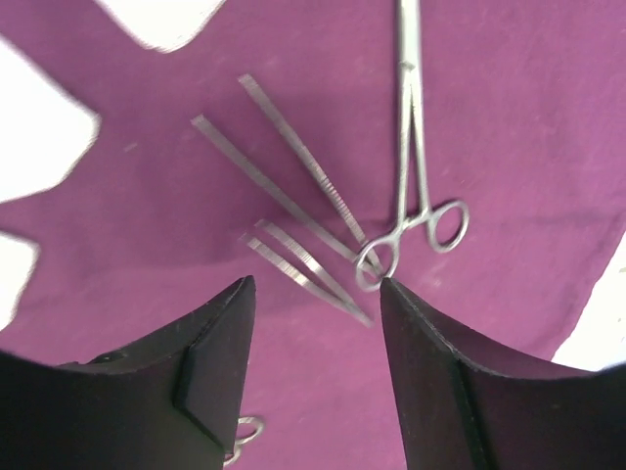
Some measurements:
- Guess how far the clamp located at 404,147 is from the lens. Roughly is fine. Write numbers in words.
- one hundred sixty millimetres
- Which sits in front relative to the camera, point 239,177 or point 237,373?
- point 237,373
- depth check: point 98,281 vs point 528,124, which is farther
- point 528,124
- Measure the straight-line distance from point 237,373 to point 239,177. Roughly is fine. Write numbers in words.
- seventy millimetres
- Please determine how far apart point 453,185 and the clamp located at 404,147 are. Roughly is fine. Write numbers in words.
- thirty-eight millimetres
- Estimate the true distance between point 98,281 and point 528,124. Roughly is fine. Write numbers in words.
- one hundred ninety-seven millimetres
